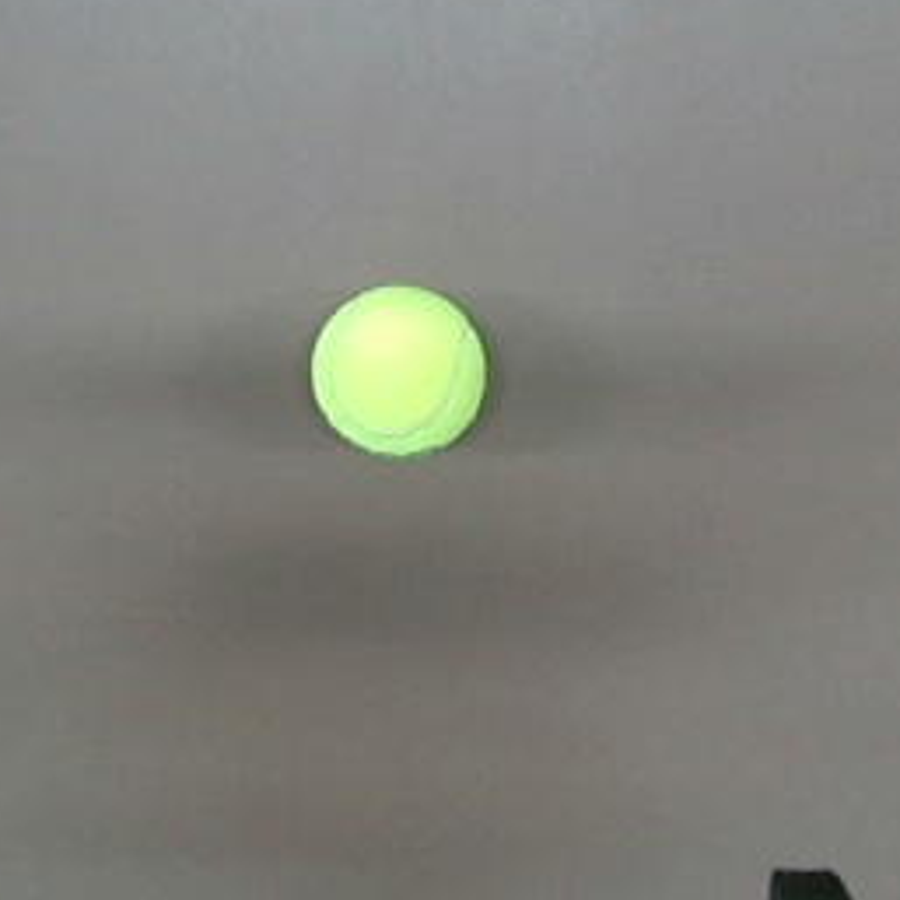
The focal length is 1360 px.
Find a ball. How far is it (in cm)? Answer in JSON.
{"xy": [397, 369], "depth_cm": 47.1}
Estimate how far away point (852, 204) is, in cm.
49.2
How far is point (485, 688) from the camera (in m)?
0.54
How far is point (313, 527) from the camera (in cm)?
52.2
